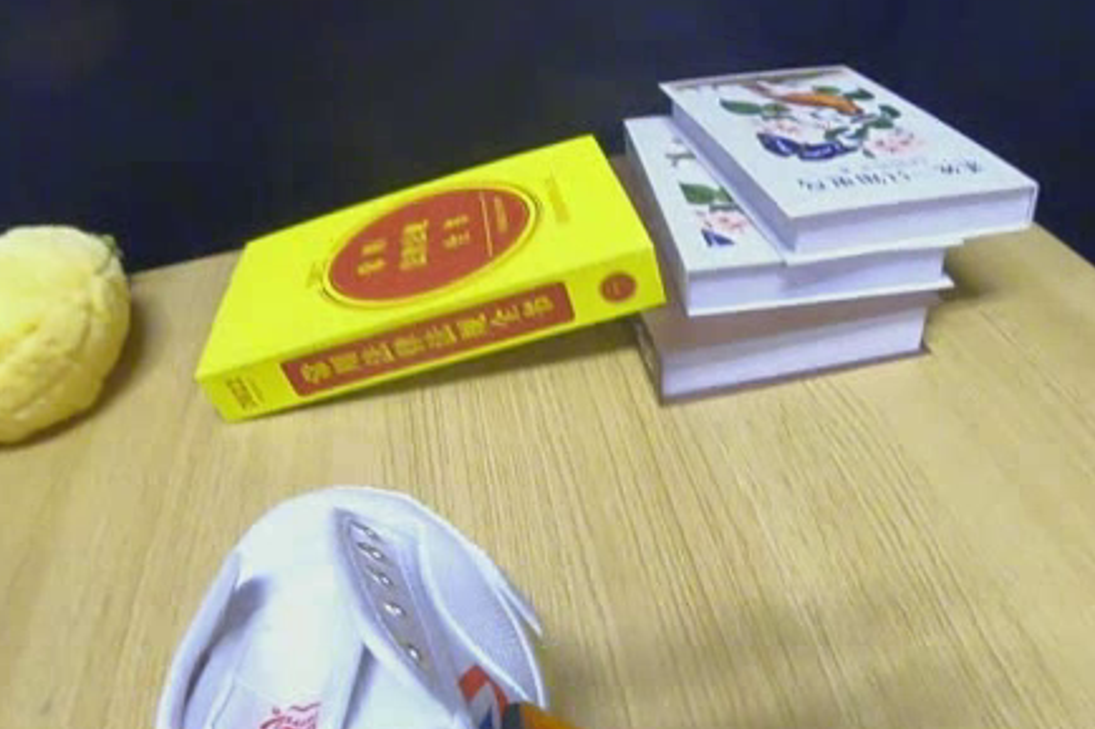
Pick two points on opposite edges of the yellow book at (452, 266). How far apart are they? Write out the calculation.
Actual size ≈ 26.2 cm
Edge pixels: (209, 334), (638, 216)
Size in the image = √((638 - 209)² + (334 - 216)²) = 445 px
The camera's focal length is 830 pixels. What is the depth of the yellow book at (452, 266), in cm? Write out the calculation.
Distance from the camera = focal length · actual size / size in the image = 830 · 26.2 / 445 = 48.9 cm
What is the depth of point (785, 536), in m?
0.336
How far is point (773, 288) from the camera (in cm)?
40.5
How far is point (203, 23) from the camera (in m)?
0.597
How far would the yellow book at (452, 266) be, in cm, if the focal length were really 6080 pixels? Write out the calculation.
Distance from the camera = focal length · actual size / size in the image = 6080 · 26.2 / 445 = 358.0 cm
